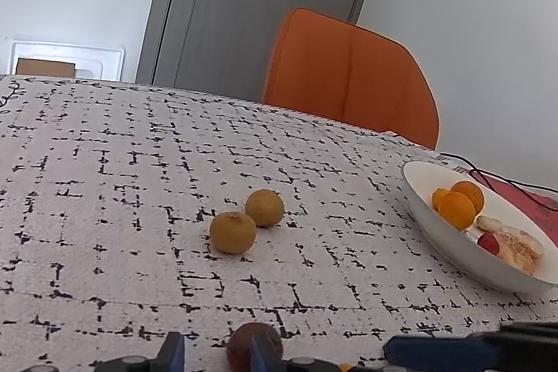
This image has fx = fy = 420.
Q1. If the aim is to nudge the small round brownish-orange fruit near (231, 231) so it ends up nearer the orange near (454, 208), should the gripper contact the small round brownish-orange fruit near (231, 231) on its left or right side from the camera's perspective?
A1. Left.

Q2. Does the brown fruit near (238, 348) fail to be farther from the camera than the orange near (454, 208)?
A2. Yes.

Q3. Scanning the image left to right, which of the brown fruit near (238, 348) or the orange near (454, 208) would the arm reach last?
A3. The orange.

Q4. Suppose two grippers wait at opposite side edges of the image. Which one, right or left, has the longer reach to the patterned cloth near (37, 224)?
A4. Right.

